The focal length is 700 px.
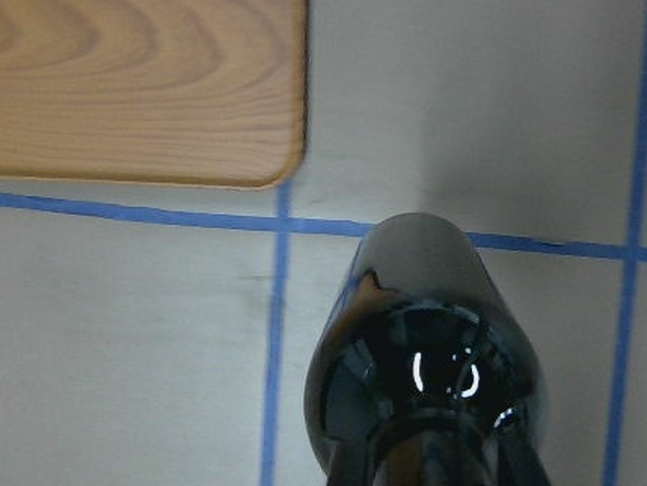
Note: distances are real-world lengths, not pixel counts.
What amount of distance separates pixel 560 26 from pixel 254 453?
368 mm

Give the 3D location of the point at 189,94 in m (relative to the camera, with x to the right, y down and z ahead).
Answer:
(-0.093, -0.104, 0.495)

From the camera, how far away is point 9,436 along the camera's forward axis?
537 mm

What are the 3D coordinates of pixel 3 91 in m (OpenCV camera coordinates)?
(-0.227, -0.108, 0.514)

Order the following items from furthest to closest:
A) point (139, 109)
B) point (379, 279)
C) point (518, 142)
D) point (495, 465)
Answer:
point (139, 109) → point (518, 142) → point (379, 279) → point (495, 465)

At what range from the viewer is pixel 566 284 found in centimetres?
47.1

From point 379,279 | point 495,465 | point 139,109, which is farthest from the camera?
point 139,109

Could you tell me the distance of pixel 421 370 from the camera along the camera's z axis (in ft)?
0.59

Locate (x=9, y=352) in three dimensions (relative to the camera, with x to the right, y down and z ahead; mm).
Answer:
(-229, 80, 532)

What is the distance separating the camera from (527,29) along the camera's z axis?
462 millimetres

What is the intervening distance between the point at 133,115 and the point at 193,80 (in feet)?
0.16

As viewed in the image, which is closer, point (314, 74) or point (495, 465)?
point (495, 465)

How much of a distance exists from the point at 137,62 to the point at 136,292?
0.533ft

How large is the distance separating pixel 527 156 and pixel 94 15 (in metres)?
0.32

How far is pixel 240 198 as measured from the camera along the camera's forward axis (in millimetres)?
498

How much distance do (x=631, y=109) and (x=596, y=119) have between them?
0.079 ft

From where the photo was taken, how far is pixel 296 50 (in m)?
0.48

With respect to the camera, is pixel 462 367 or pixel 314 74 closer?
pixel 462 367

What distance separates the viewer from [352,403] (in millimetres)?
185

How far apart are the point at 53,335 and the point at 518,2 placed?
0.41 metres

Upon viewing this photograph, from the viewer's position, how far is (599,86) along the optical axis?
0.46 metres

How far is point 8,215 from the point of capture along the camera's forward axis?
52.3 cm

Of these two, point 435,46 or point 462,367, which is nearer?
point 462,367
